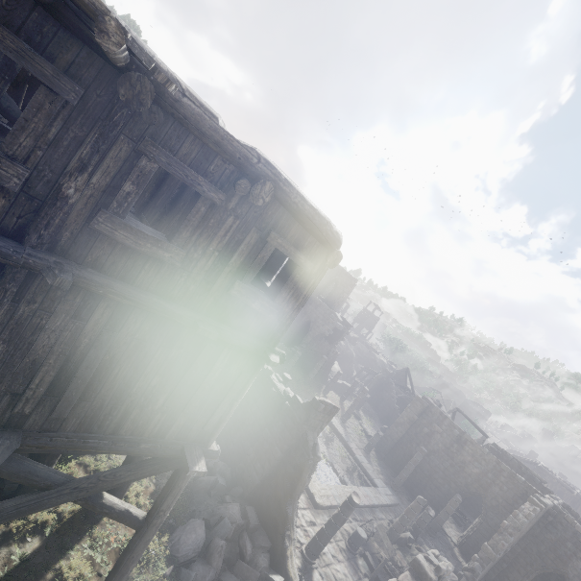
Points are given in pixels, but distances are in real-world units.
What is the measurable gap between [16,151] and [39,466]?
529 cm

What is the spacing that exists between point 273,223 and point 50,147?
10.6 feet

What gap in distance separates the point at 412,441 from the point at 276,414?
19749 millimetres

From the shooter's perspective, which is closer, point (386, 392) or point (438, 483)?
point (438, 483)

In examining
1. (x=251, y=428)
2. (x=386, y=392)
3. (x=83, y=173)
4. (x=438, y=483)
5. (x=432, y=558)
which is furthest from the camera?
(x=386, y=392)

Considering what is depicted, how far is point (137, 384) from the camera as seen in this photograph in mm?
5576

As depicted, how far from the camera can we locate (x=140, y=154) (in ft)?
13.8

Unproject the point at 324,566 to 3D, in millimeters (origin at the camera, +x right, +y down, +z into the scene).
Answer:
(1427, 11680, 13073)

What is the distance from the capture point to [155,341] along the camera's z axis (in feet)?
17.7

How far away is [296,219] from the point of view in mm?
5871

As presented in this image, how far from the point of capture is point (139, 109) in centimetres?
397

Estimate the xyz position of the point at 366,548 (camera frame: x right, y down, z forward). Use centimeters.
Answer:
(388, 1319, 1571)

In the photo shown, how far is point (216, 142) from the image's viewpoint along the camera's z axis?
4567 mm

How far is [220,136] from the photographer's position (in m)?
4.55

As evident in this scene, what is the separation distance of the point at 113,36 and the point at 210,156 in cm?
210

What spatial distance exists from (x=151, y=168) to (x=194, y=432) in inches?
216

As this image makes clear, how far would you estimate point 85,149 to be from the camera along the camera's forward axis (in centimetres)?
389

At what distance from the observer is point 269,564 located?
10.2 m

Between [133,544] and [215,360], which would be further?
[133,544]

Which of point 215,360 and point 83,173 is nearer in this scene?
point 83,173

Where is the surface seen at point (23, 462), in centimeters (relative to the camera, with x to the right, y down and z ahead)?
(-455, 293, 532)

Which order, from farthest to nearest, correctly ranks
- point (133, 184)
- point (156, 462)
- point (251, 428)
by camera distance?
point (251, 428) → point (156, 462) → point (133, 184)

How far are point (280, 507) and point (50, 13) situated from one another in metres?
13.7
